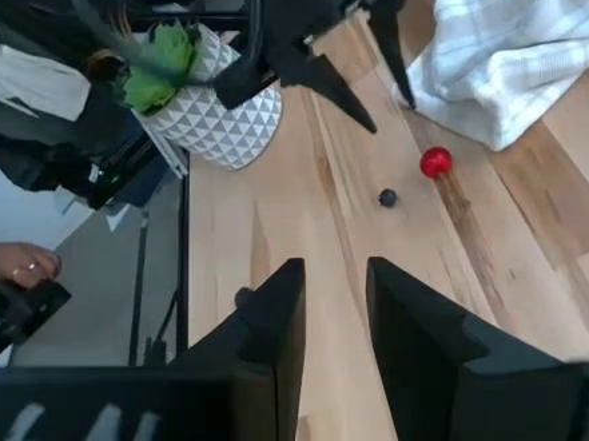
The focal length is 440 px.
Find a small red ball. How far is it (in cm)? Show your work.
Pixel: (434, 165)
Endpoints: (420, 169), (449, 155)
Size in the image = √((449 − 420)² + (169 − 155)²) = 32 px
Actual size ≈ 2.4 cm
Distance from the camera = focal length × actual size ÷ size in the image = 440 × 2.4 ÷ 32 = 33.0 cm
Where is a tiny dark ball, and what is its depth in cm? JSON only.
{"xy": [387, 198], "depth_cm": 36.9}
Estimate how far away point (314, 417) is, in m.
0.340
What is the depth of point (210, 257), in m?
0.519
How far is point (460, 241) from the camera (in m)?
0.318
